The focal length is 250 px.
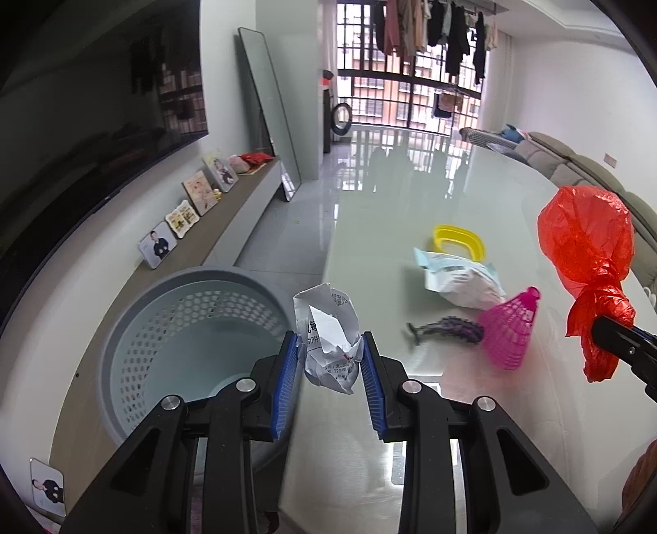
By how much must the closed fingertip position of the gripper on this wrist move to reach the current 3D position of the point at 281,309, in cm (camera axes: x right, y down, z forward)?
(-4.8, 0.1, 12.7)

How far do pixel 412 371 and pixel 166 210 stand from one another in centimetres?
114.1

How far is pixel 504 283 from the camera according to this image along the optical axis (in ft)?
0.842

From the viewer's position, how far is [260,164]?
1492 millimetres

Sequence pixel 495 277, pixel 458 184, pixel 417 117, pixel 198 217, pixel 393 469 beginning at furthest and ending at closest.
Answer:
pixel 417 117, pixel 198 217, pixel 458 184, pixel 495 277, pixel 393 469

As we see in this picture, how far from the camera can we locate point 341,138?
327.4 cm

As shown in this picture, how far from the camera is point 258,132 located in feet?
5.692

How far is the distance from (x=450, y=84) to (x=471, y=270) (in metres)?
3.883

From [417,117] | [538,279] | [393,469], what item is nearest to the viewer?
[393,469]

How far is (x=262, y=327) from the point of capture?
0.342 metres

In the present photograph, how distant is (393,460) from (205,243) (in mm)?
953

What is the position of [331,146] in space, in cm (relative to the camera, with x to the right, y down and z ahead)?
(4.5, -171.1, 307.1)

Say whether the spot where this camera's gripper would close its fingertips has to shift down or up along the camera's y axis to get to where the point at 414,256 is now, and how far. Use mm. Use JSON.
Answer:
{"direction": "up", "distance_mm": 57}

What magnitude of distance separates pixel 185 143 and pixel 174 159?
0.103m

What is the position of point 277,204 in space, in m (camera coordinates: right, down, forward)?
(-0.393, -0.545, 1.888)

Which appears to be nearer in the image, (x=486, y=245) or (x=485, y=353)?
(x=485, y=353)

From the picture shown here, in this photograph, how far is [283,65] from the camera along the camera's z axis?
147.5cm

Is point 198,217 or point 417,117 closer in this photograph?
point 198,217

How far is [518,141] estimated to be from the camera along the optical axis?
7.056 feet

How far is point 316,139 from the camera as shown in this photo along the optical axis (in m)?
2.018

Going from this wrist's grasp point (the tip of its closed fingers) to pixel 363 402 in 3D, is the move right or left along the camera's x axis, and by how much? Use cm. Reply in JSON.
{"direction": "right", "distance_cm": 2.6}

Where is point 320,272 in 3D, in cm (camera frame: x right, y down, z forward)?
(-4.1, -1.4, 134.0)

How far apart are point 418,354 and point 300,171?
2253 millimetres

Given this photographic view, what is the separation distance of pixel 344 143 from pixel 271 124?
6.135 ft

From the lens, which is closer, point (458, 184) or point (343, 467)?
point (343, 467)

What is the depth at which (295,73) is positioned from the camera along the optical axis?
1543 millimetres

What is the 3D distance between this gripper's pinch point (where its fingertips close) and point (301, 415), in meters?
0.076
